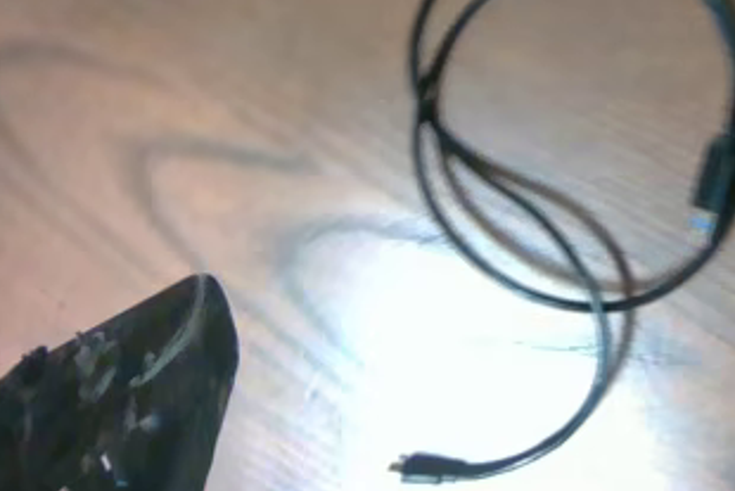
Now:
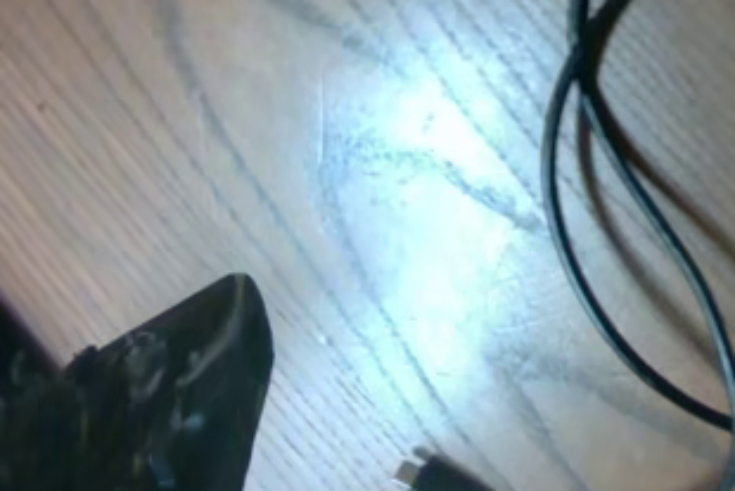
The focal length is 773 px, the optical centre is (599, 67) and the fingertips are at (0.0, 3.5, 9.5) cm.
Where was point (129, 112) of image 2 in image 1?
[128, 280]
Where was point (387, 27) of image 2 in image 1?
[302, 146]
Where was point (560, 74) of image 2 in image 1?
[413, 122]
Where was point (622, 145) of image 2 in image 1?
[474, 161]
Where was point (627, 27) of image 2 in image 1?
[448, 81]
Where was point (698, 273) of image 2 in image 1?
[547, 223]
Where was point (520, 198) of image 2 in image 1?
[418, 222]
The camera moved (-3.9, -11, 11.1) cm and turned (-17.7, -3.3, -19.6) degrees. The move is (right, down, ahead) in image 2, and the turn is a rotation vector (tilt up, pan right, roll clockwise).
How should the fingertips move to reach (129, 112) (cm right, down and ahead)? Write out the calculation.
Same point in image 1: (128, 280)
Lens distortion: small
Corrected for the turn = (128, 280) rotated by (17.7, 3.3, 19.6) degrees = (186, -117)
Disparity in y = -117 - 112 = -229 px
Pixels from centre = -117 - 67 = -184 px
Depth = (focal length · move down - pixels from centre · move ahead) / disparity = (773 · (-11) - (-184) · 11.1) / (-229) = (-8503 - (-2042.4)) / (-229) = -6460.6 / (-229) = 28.2 cm
Right of the camera ≈ -17.3 cm
Down from the camera ≈ 1.7 cm
Offset = (right, down, depth) - fingertips = (-17.3, 1.7, 28.2) - (0.0, 3.5, 9.5) = (-17.3, -1.8, 18.7) cm
Between the fingers? no
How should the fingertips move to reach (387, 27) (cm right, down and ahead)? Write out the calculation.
Same point in image 1: (302, 146)
Lens distortion: small
Corrected for the turn = (302, 146) rotated by (17.7, 3.3, 19.6) degrees = (374, -190)
Disparity in y = -190 - 27 = -217 px
Pixels from centre = -190 - 67 = -257 px
Depth = (focal length · move down - pixels from centre · move ahead) / disparity = (773 · (-11) - (-257) · 11.1) / (-217) = (-8503 - (-2852.7)) / (-217) = -5650.3 / (-217) = 26.0 cm
Right of the camera = (x - centre x) · depth / focal length = (387 - 599) · 26.0 / 773 = -7.1 cm
Down from the camera = (y - centre y) · depth / focal length = (27 - 67) · 26.0 / 773 = -1.3 cm
Offset = (right, down, depth) - fingertips = (-7.1, -1.3, 26.0) - (0.0, 3.5, 9.5) = (-7.1, -4.8, 16.5) cm
Between the fingers? no
